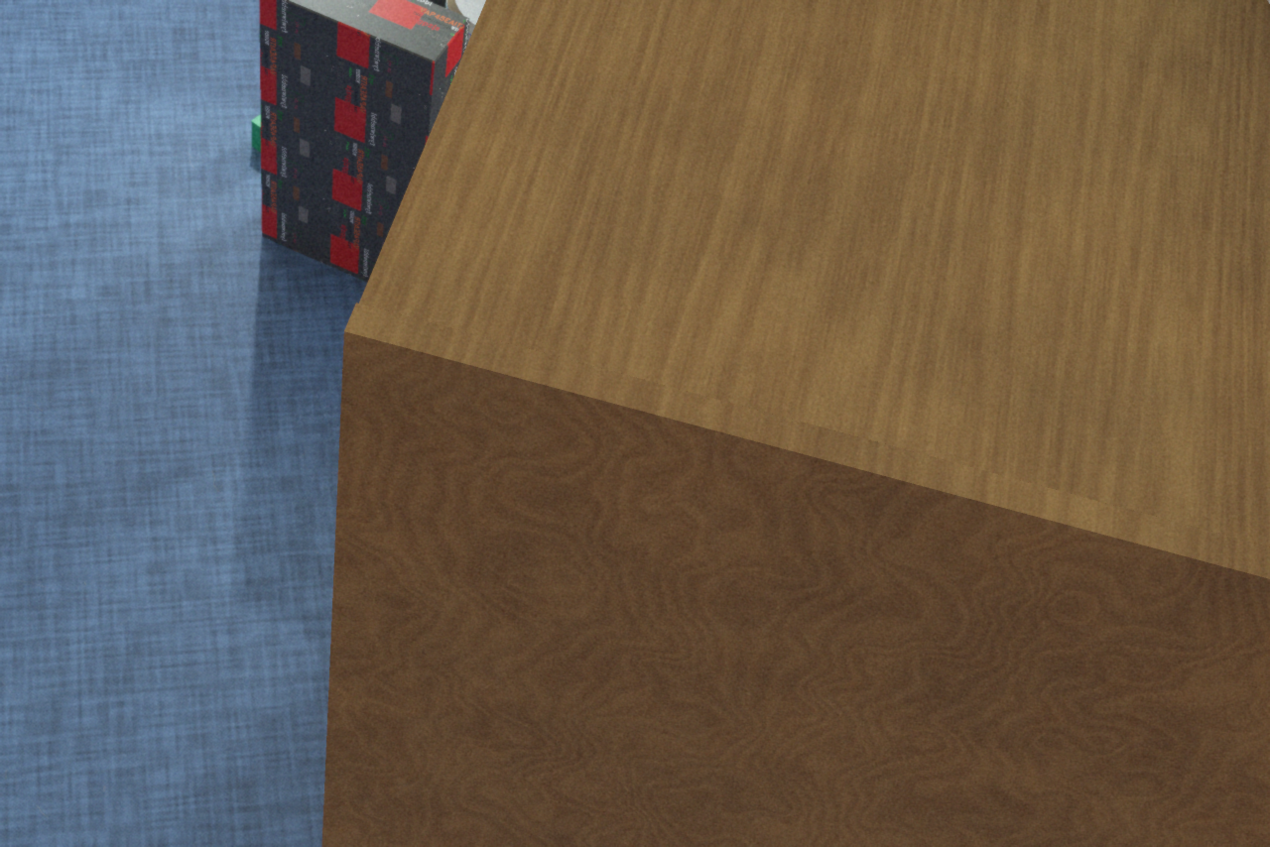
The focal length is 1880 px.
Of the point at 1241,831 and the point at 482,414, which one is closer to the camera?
the point at 482,414

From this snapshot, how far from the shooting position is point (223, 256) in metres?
1.067

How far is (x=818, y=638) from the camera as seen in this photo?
463 mm

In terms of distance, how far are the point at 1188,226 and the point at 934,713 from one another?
0.138m

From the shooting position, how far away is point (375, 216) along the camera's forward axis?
1026 mm

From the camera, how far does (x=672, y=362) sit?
1.377 ft

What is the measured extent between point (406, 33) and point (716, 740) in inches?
20.58

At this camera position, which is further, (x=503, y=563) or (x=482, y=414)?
(x=503, y=563)

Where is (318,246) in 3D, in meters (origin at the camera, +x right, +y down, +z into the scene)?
(-0.179, -0.100, 1.065)

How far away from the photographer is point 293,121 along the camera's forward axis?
0.997 meters

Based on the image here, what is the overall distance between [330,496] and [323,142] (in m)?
0.188

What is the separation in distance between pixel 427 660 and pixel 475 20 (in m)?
0.616

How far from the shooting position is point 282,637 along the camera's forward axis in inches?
36.50

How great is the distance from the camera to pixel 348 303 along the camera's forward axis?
41.74 inches

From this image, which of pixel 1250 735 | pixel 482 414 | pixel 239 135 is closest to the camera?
pixel 482 414

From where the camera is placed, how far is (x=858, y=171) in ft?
1.528

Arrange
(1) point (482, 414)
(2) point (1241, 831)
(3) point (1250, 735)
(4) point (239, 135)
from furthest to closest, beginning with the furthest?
(4) point (239, 135) → (2) point (1241, 831) → (3) point (1250, 735) → (1) point (482, 414)

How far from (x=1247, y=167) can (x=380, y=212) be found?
612 millimetres

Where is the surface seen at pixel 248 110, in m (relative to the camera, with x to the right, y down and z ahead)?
(-0.234, -0.190, 1.139)

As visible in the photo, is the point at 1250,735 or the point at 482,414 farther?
the point at 1250,735

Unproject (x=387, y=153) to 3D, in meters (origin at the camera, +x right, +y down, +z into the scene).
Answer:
(-0.130, -0.142, 0.985)

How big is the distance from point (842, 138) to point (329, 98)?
0.551m

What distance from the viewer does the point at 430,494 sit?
1.481 ft
